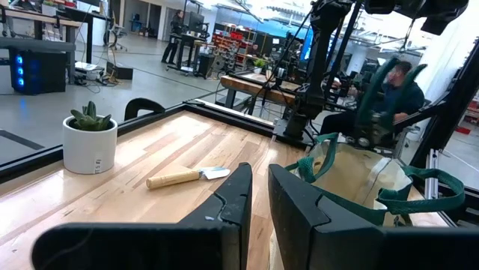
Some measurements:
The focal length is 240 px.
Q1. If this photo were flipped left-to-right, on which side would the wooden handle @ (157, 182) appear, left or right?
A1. right

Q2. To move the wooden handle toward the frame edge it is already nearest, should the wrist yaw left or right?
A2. right

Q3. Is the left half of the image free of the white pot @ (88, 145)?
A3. no

